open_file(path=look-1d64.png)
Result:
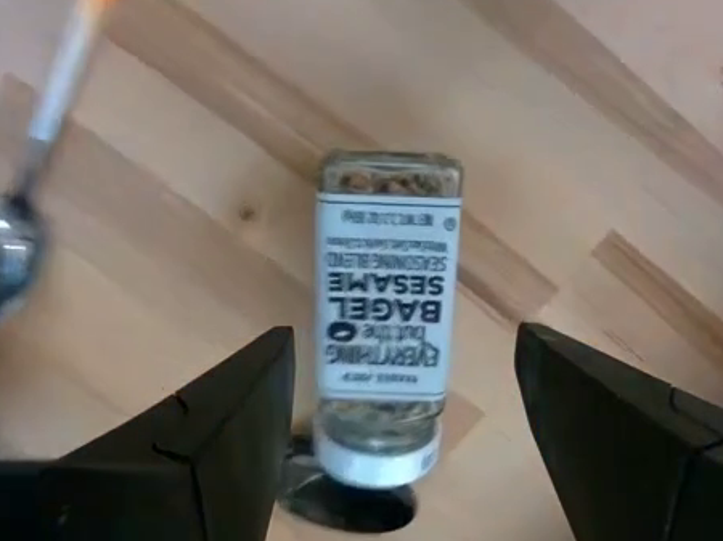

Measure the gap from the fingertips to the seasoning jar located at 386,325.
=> 5.0 centimeters
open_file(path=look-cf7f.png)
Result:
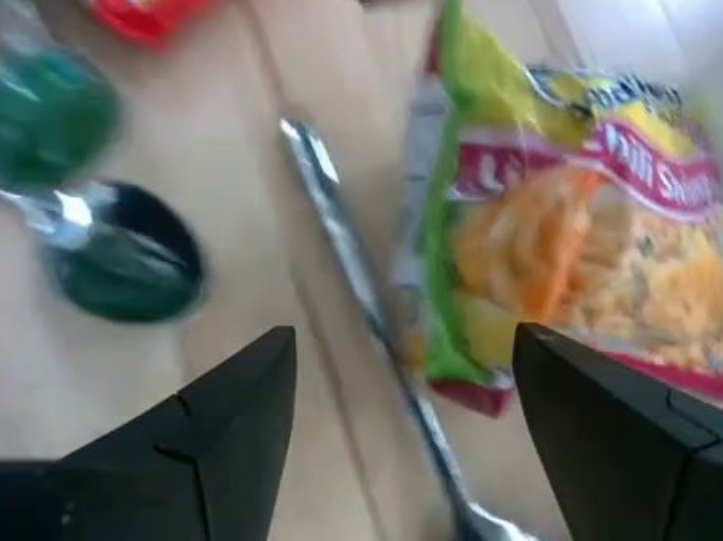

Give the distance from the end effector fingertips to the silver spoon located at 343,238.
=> 7.7 centimeters
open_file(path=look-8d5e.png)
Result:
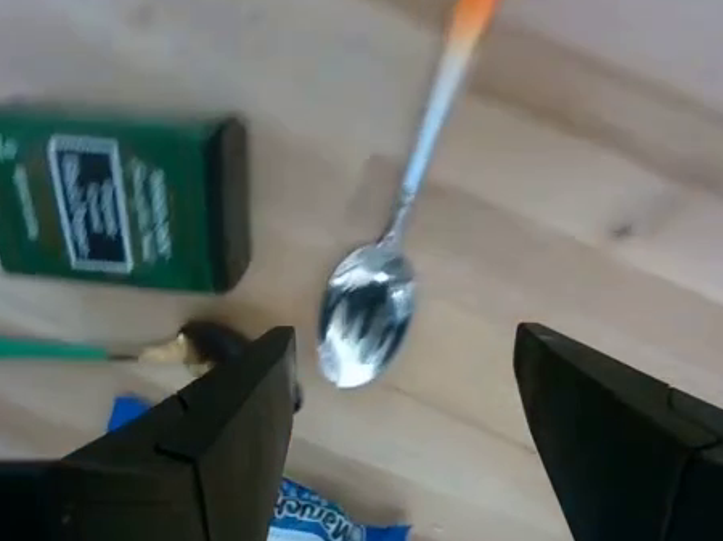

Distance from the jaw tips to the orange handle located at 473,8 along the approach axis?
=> 8.3 centimeters
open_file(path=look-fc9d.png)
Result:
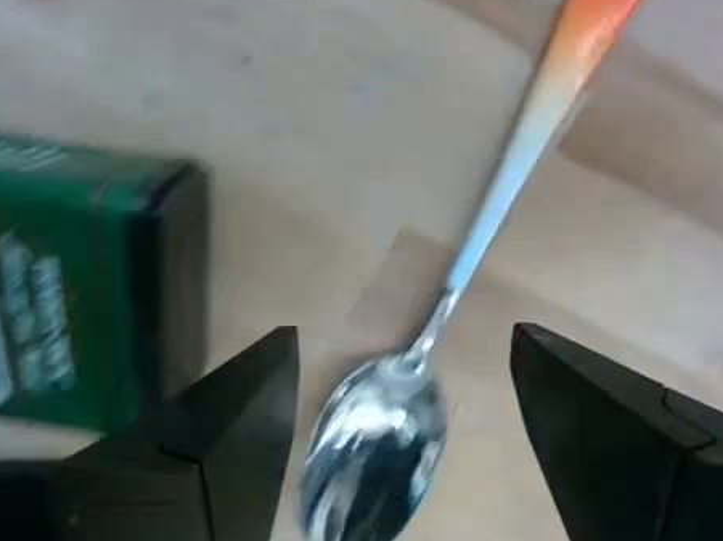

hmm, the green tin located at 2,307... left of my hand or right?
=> left
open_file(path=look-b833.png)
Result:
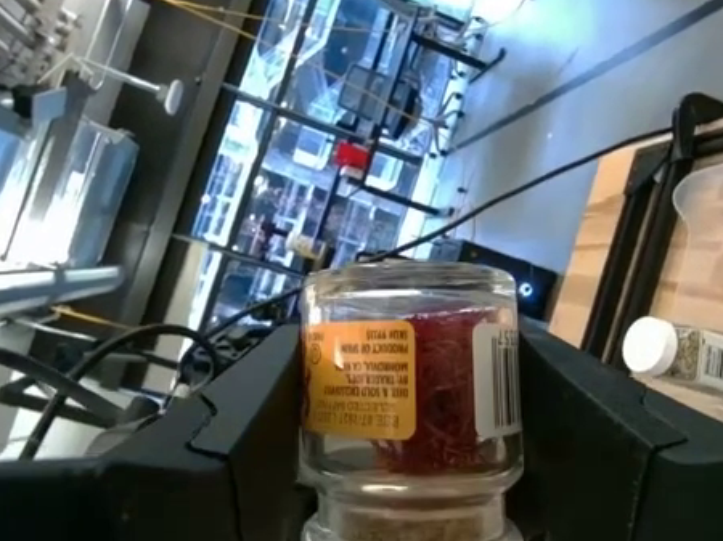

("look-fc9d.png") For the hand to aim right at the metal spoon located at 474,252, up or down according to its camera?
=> up
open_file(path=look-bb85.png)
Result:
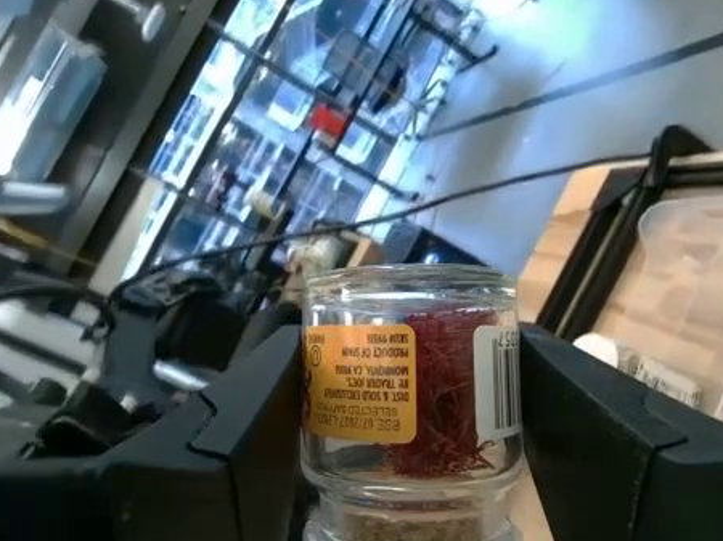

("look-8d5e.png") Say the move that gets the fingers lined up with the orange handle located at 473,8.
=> 2.2 centimeters to the right, 7.3 centimeters up
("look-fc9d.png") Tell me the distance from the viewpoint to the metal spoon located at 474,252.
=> 12.0 centimeters
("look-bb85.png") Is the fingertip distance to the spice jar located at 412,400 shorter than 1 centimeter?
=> no
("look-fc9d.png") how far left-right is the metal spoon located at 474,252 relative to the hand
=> 1.4 centimeters to the right
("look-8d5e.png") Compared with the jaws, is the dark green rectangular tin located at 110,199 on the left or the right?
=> left
